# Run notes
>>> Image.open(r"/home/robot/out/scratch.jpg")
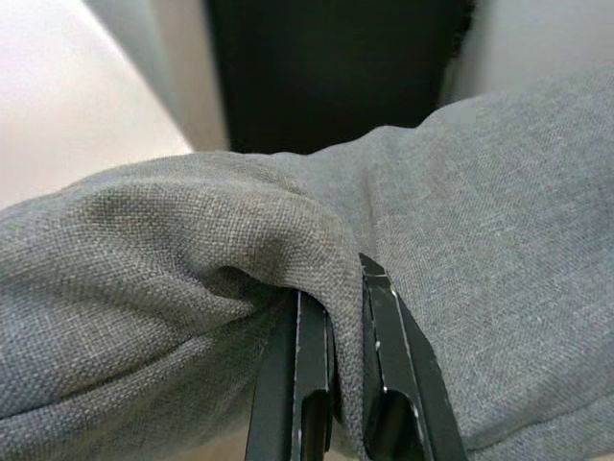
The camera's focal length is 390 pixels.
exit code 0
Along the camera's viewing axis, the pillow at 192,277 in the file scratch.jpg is 3.3 in out.
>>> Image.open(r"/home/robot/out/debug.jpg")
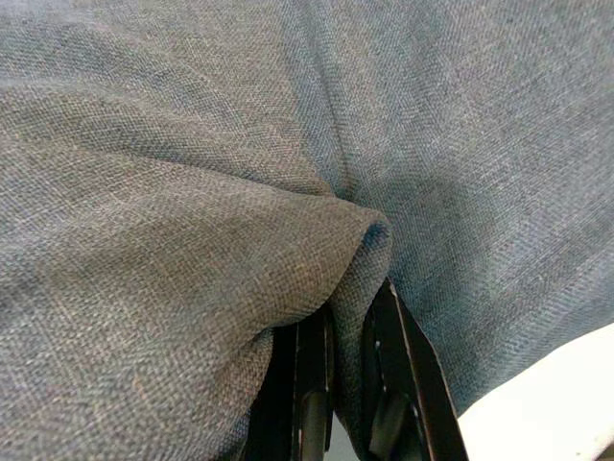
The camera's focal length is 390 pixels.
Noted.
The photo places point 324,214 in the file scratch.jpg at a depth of 3.6 in.
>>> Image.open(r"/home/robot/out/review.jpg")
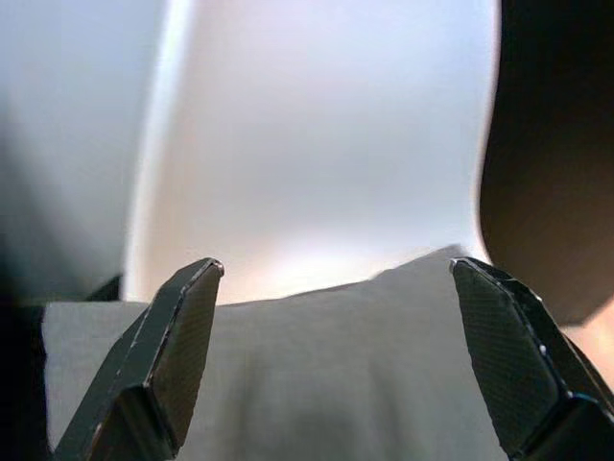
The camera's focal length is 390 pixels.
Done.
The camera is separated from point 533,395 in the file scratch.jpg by 3.3 in.
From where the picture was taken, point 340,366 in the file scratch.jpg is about 3.0 in away.
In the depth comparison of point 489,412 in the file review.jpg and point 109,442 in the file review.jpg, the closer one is point 109,442 in the file review.jpg.
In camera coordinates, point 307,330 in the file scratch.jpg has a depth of 2.9 in.
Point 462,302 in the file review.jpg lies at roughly 4.3 in from the camera.
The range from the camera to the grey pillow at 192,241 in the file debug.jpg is 2.6 in.
